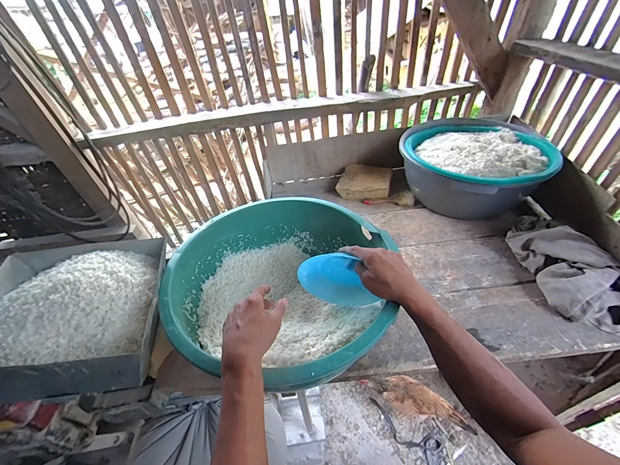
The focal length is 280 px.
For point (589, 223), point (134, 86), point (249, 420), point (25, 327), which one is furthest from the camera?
point (134, 86)

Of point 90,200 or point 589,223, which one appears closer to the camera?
point 589,223

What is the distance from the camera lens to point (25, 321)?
42.1cm

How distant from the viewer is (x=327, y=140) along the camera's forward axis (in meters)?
1.038

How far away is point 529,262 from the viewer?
2.271 ft

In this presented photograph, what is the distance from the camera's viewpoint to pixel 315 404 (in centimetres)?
123.5

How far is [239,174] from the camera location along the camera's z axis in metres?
1.189

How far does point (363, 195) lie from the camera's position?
97.5 cm

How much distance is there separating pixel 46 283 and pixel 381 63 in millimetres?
1089

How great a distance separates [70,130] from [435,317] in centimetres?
117.7

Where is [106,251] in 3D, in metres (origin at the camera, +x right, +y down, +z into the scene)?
(-0.373, 0.034, 0.515)

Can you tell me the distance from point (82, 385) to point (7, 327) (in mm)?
147

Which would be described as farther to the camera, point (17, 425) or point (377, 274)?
point (17, 425)

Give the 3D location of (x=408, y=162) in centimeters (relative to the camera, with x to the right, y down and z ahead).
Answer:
(29.9, -21.2, 84.7)

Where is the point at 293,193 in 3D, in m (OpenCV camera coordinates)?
(-0.062, -0.151, 1.078)

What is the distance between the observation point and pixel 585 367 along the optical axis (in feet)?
2.539

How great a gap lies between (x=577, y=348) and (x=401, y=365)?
349mm

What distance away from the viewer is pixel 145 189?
1.185m

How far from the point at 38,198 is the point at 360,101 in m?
1.284

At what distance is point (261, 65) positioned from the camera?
939mm

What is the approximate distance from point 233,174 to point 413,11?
2.794ft

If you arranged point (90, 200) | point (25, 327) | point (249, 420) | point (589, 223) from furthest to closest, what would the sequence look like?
point (90, 200) > point (589, 223) > point (25, 327) > point (249, 420)
